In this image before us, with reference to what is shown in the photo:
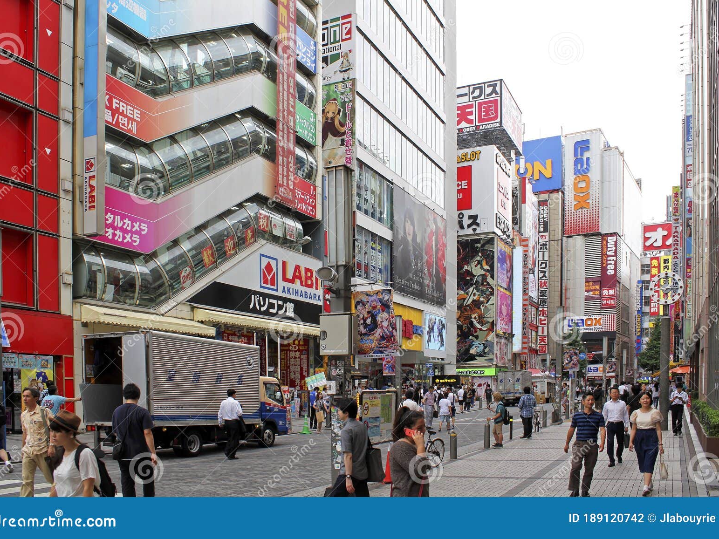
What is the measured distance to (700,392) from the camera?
3331cm

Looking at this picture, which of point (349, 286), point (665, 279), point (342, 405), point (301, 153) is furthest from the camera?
point (301, 153)

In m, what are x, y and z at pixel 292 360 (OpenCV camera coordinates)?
(-3.75, 5.10, 41.23)

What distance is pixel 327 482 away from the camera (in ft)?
47.0

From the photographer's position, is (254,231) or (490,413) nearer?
(254,231)

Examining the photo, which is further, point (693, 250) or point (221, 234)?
point (693, 250)

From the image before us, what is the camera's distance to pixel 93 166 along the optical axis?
2668 centimetres

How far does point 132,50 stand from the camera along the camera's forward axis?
2988 cm

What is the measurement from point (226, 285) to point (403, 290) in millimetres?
24959

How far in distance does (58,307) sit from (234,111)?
13949 mm

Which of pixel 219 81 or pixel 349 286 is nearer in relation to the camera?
pixel 349 286

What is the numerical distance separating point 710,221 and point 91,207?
23639 mm

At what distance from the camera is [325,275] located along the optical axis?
1164 cm

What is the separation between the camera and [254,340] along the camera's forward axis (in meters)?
37.9

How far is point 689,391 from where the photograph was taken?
4665 cm

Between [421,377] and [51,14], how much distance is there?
44.5 m

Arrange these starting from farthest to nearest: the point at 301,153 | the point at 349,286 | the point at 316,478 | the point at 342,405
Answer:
the point at 301,153, the point at 316,478, the point at 349,286, the point at 342,405

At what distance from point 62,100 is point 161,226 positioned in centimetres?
639

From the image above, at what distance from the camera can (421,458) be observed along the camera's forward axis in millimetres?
6991

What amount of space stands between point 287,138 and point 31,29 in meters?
15.7

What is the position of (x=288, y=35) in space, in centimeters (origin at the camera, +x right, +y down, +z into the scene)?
(-388, -1272, 4017)

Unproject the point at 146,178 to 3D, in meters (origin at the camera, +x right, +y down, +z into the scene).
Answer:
(-8.70, -3.71, 30.14)

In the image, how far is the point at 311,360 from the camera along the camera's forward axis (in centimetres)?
4255
